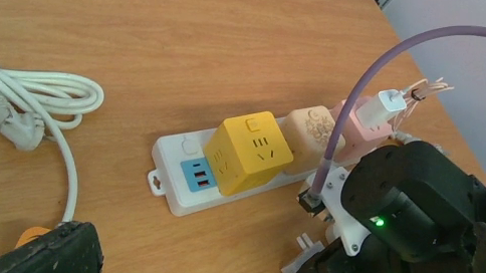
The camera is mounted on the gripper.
From the hand's current position, the yellow plug cube @ (246, 152) is to the left.
The left/right displacement of the small white plug @ (385, 104) relative to the tool tip is 11.3 cm right.
